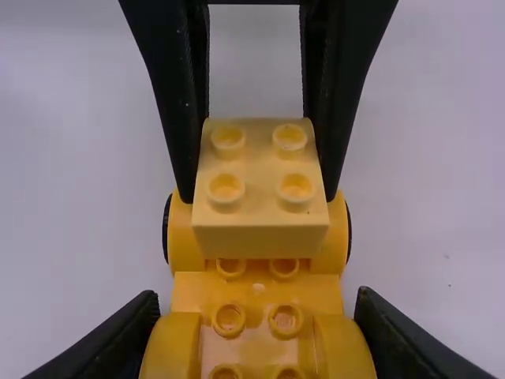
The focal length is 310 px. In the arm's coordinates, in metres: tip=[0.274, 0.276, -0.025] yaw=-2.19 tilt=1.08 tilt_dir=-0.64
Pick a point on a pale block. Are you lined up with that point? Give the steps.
Pale block: at (260, 178)
Going straight down, the gripper lands at: (255, 306)
Error right in the image ≈ 0.000 m
Error up in the image ≈ 0.021 m
Image right, in the arm's axes = (cos(yaw), sin(yaw)) = (cos(-2.19), sin(-2.19)) = (-0.580, -0.814)
Image up, in the arm's axes = (-sin(yaw), cos(yaw)) = (0.814, -0.580)
Move = error right * image right + error up * image up = 0.000 * (-0.580, -0.814) + 0.021 * (0.814, -0.580) = (0.017, -0.012) m
Target = tip + move = (0.274, 0.276) + (0.017, -0.012) = (0.291, 0.264) m
Distance to move = sqrt(0.017^2 + (-0.012)^2) = 0.021 m
Lined up (within 0.02 m)? 0.021 >= 0.02, so no
